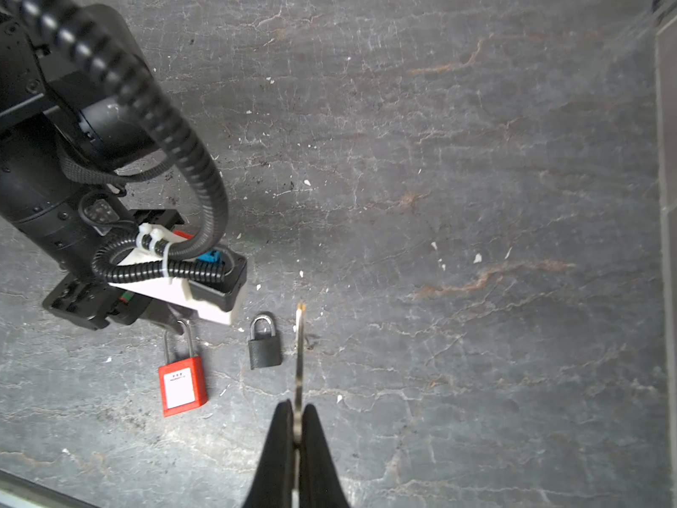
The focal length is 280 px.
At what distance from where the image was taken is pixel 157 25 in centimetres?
38.0

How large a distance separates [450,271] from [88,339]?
0.409 metres

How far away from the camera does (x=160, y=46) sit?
0.372 meters

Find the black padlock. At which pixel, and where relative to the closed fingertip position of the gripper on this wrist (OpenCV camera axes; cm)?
[265,347], offset (-6.2, 4.0, 19.4)

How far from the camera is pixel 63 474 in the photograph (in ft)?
0.825

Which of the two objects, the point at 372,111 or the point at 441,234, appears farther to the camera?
the point at 372,111

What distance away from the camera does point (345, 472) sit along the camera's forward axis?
0.922 ft

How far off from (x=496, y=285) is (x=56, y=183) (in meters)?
0.390

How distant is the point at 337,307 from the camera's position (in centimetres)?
31.5

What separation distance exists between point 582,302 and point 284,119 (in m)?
0.384

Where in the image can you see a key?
(298, 352)

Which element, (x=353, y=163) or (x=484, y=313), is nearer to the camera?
(x=484, y=313)

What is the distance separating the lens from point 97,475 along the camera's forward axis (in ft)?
0.838

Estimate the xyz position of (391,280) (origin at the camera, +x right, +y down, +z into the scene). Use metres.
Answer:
(0.054, 0.027, 0.328)

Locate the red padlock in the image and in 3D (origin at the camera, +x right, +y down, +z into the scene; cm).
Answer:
[182, 386], at (-15.6, 12.4, 26.4)

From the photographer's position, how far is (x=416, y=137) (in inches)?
14.61

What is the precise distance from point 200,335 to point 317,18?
16.79 inches

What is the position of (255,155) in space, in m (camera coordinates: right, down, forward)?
(-0.106, -0.117, 0.348)

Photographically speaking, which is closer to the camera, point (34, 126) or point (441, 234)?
point (34, 126)

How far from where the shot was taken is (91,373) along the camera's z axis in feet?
0.900
